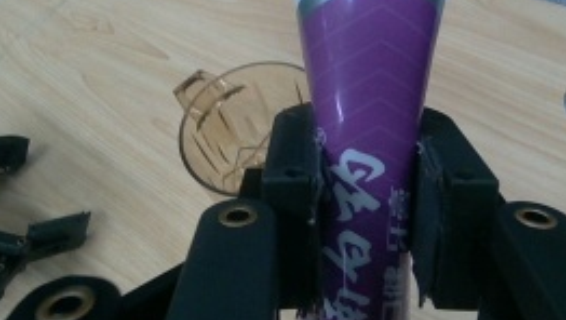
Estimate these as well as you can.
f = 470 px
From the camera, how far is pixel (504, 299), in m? approx. 0.071 metres
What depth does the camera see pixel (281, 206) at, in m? approx. 0.077 metres
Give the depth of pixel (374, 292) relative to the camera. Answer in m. approx. 0.089 metres
